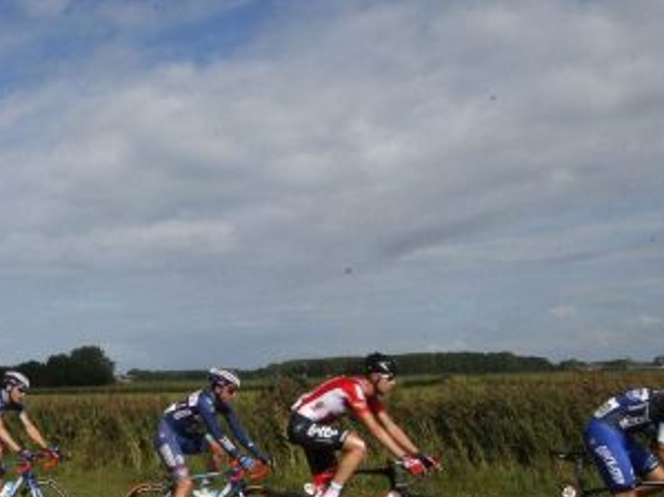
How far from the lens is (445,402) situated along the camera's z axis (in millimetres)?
20792

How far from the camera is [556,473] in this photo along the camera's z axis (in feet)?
62.0

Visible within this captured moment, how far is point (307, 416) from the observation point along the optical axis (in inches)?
420

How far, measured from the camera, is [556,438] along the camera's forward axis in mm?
19635

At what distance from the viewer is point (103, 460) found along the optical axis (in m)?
24.4

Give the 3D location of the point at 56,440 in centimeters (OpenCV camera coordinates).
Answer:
(-610, 426, 2483)

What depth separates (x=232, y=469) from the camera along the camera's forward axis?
11.4 meters

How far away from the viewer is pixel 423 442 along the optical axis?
20.7 meters

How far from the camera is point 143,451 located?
78.7 feet

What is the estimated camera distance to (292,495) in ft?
35.5
